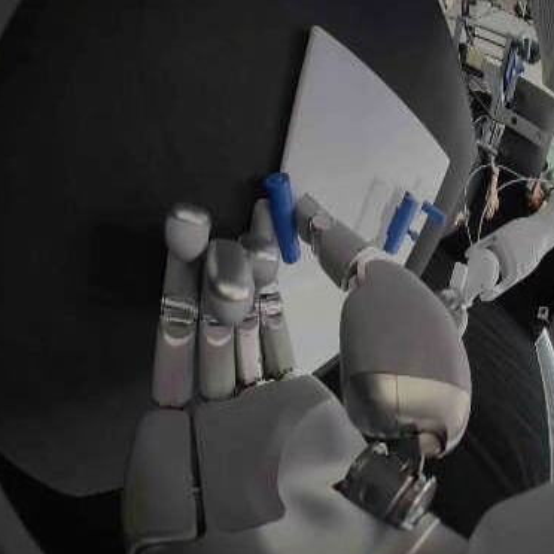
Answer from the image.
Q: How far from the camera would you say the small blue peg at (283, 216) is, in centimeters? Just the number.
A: 11.9
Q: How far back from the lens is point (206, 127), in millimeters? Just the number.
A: 86
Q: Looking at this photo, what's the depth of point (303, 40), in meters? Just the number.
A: 0.079
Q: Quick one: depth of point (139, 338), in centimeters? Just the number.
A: 12.9
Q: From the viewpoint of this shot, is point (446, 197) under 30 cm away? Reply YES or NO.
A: NO
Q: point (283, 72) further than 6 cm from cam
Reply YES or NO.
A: YES
